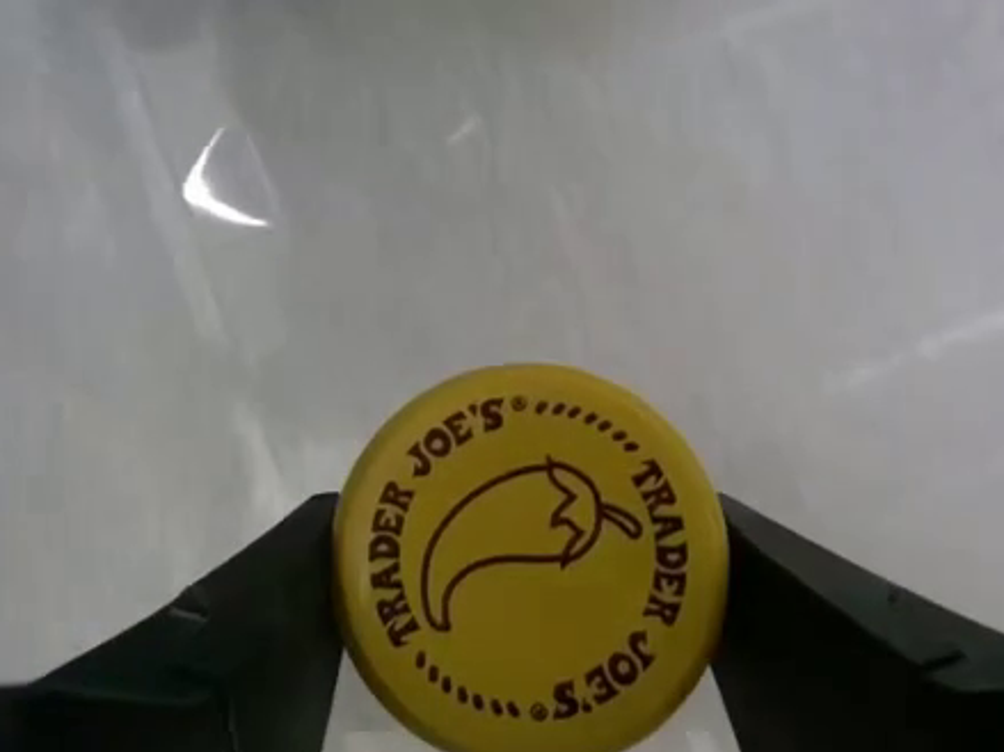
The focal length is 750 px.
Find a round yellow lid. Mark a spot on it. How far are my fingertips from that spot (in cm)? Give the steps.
Where the fingertips would meet: at (535, 534), depth ≈ 10.9 cm
Round yellow lid: at (531, 568), depth ≈ 8.7 cm
Ahead = object depth - fingertip depth = 8.7 - 10.9 = -2.2 cm
Right of the fingertips ≈ -0.3 cm
Down from the fingertips ≈ 0.0 cm
Distance = √(ahead² + right² + down²) = √((-2.2)² + (-0.3)² + 0.0²) = 2.2 cm
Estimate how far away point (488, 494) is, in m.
0.089
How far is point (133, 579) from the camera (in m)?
0.224
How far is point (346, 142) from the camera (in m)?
0.258
